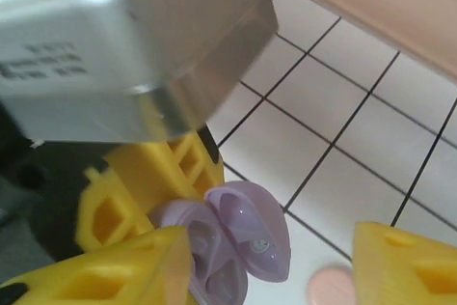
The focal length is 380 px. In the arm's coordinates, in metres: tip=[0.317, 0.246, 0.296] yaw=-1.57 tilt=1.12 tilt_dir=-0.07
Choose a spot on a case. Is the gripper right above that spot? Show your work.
Case: at (228, 249)
Where the gripper would land: (248, 290)
Error right in the picture ≈ -0.008 m
Error up in the picture ≈ 0.012 m
Picture right, in the arm's axes = (cos(yaw), sin(yaw)) = (cos(-1.57), sin(-1.57)) = (0.001, -1.000)
Picture up, in the arm's axes = (-sin(yaw), cos(yaw)) = (1.000, 0.001)
Move = error right * picture right + error up * picture up = -0.008 * (0.001, -1.000) + 0.012 * (1.000, 0.001) = (0.012, 0.008) m
New position = tip + move = (0.317, 0.246) + (0.012, 0.008) = (0.329, 0.254) m
Length of the move = sqrt(0.012^2 + 0.008^2) = 0.014 m
Lined up (within 0.02 m)? 0.014 < 0.02, so yes
